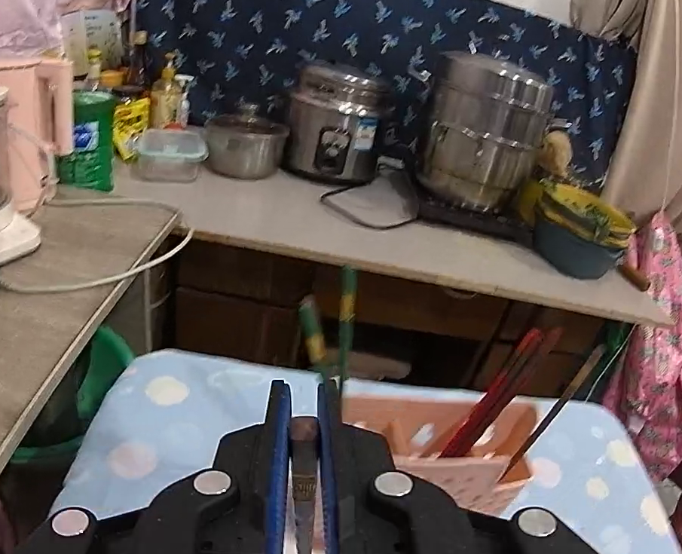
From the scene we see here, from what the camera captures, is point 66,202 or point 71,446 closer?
point 71,446

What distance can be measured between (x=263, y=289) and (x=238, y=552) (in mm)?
882

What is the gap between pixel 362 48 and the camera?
3.689 feet

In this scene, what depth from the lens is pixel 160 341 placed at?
960 millimetres

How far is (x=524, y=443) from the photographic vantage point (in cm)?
36.7

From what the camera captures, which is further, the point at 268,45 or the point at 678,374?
the point at 268,45

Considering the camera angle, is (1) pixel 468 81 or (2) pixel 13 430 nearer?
(2) pixel 13 430

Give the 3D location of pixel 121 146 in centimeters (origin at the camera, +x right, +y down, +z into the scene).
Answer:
(-49.2, -29.6, 93.6)

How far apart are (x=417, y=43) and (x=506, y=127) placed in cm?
41.3

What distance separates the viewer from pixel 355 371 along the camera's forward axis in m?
1.30

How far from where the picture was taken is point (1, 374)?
0.35m

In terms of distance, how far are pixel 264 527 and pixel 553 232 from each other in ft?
3.18

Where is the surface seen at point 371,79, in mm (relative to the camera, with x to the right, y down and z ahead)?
(74, -439, 970)

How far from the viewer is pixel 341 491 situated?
3.12 inches

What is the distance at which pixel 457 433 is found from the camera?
361mm

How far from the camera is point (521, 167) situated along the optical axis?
0.94 m

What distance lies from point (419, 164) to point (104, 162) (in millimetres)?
669

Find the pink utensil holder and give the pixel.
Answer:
[442,458]
